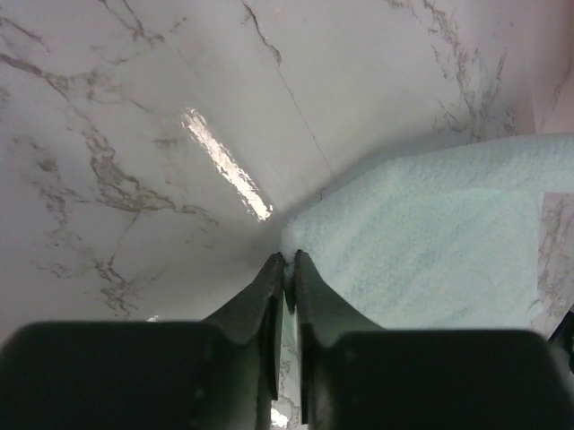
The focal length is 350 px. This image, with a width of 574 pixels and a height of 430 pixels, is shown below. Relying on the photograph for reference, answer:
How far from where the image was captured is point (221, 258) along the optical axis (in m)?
0.143

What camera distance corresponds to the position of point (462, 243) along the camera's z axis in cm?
22.9

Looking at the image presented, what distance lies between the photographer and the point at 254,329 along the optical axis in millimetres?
73

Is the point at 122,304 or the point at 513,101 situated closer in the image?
the point at 122,304

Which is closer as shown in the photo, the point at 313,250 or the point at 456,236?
the point at 313,250

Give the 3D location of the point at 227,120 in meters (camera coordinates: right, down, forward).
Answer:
(-0.024, -0.035, 0.129)

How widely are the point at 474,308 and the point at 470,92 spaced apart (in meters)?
0.157

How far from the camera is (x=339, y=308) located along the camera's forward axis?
89 millimetres

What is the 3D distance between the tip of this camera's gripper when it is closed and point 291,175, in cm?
3.6

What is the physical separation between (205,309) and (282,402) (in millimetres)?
79

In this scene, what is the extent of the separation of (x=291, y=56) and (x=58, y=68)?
0.078 m

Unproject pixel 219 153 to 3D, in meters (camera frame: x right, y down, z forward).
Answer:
(-0.027, -0.023, 0.130)

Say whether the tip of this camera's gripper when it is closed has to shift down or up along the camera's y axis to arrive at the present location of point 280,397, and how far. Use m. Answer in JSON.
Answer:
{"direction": "down", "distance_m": 0.077}

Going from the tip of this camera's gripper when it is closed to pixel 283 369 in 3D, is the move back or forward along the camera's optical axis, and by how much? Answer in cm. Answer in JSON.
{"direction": "forward", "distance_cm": 3.1}

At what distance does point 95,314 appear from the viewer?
12.2 cm

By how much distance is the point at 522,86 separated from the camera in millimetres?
229

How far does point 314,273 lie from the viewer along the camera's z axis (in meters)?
0.118

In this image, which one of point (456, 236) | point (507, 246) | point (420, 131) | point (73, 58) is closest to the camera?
point (73, 58)

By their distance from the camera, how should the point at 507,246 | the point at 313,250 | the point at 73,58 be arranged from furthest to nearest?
1. the point at 507,246
2. the point at 313,250
3. the point at 73,58

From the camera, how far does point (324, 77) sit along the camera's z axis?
14.6cm

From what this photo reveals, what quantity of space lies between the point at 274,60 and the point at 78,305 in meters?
0.112

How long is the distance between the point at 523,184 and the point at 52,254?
8.67 inches

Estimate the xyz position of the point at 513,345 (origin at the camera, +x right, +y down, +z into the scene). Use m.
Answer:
(0.021, 0.012, 0.033)

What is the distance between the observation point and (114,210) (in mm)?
116

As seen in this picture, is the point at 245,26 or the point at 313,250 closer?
the point at 245,26

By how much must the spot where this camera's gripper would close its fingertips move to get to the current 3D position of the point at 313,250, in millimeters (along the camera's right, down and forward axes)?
(11, -3, 10)

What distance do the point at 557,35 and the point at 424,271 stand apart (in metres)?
0.185
